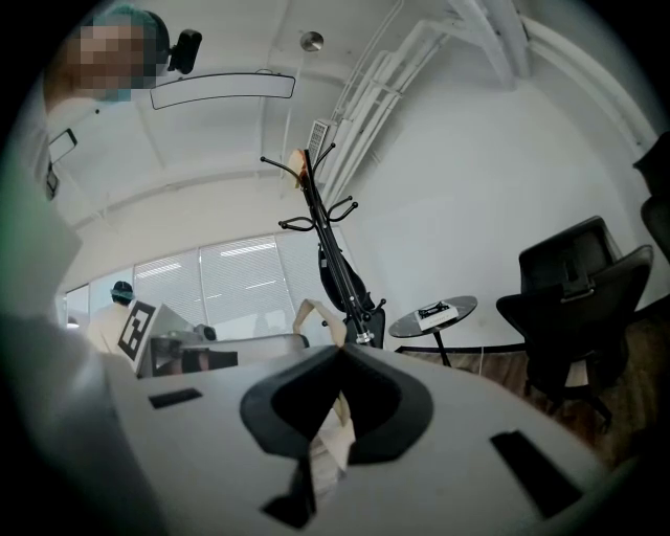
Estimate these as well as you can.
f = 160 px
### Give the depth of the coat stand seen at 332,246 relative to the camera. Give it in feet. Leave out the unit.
1.6

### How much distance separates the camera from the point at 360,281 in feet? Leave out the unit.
1.9

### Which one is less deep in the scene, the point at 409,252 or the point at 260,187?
point at 409,252

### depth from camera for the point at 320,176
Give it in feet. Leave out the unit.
7.0

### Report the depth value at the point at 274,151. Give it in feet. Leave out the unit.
6.8

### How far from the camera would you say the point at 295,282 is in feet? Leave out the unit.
6.7

